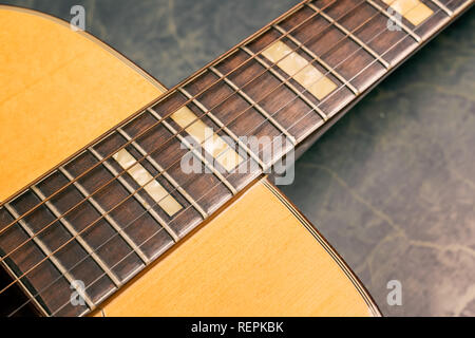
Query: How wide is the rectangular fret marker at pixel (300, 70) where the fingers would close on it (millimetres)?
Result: 11
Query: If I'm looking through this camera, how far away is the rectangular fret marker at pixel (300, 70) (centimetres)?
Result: 33.7
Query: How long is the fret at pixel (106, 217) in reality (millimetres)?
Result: 56
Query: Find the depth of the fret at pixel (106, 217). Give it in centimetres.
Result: 30.9
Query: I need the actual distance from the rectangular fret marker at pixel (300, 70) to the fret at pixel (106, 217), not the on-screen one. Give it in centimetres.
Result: 11.5
